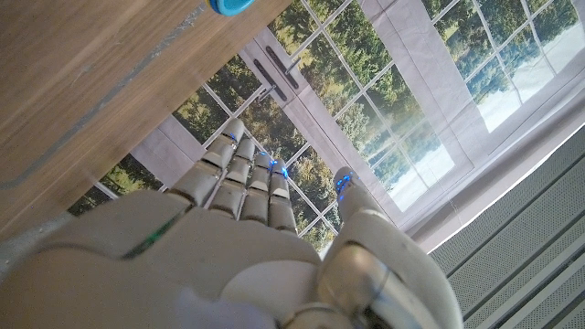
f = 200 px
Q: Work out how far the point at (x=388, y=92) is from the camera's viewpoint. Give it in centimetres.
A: 61.0 centimetres, roughly.
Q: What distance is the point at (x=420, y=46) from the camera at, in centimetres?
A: The depth is 59.1 centimetres.
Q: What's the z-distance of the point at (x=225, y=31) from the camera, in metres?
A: Its depth is about 0.383 metres.
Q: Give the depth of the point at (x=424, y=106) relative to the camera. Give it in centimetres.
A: The point at (x=424, y=106) sits about 63.1 centimetres away.
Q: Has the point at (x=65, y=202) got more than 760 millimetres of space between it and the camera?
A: no
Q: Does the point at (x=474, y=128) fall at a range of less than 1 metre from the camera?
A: yes
